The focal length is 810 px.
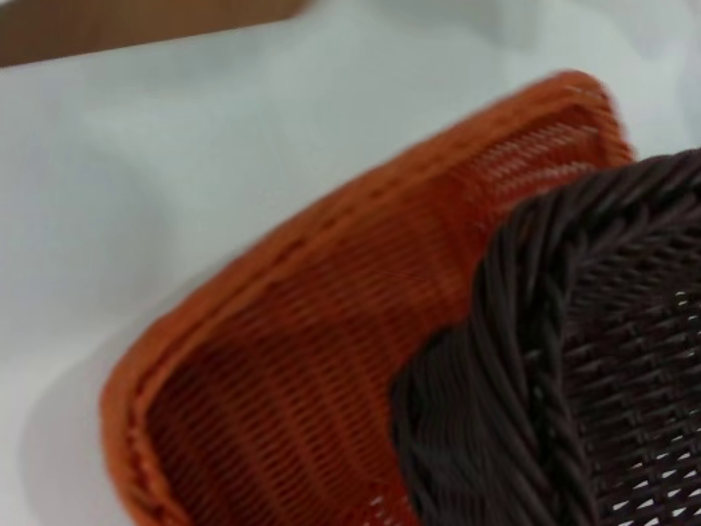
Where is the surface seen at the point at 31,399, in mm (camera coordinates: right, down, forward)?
(-126, 54, 323)

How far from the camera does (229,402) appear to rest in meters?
0.358

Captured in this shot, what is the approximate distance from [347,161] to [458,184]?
2.47 inches

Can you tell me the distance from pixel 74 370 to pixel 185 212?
81 millimetres

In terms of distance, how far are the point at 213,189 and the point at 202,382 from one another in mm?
86

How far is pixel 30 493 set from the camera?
0.324 m

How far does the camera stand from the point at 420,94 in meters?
0.436

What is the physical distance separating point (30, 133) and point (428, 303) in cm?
21.1

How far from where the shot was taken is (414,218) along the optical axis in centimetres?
42.0

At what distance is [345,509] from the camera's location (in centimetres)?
40.2

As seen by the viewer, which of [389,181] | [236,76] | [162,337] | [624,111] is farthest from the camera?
[624,111]

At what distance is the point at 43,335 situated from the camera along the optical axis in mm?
324

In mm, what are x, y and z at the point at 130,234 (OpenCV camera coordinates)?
(-93, -12, 343)

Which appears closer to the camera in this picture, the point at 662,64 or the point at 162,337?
the point at 162,337

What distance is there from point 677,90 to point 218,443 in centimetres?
41.4

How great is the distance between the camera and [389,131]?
424mm

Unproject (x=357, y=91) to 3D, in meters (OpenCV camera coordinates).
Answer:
(0.004, -0.087, 0.411)

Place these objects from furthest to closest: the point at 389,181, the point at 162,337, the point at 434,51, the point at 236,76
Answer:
the point at 434,51, the point at 236,76, the point at 389,181, the point at 162,337

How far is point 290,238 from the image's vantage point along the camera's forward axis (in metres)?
0.290

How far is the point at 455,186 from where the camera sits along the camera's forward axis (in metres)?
0.428

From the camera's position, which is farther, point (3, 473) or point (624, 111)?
point (624, 111)

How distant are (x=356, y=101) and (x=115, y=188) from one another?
13.4 centimetres
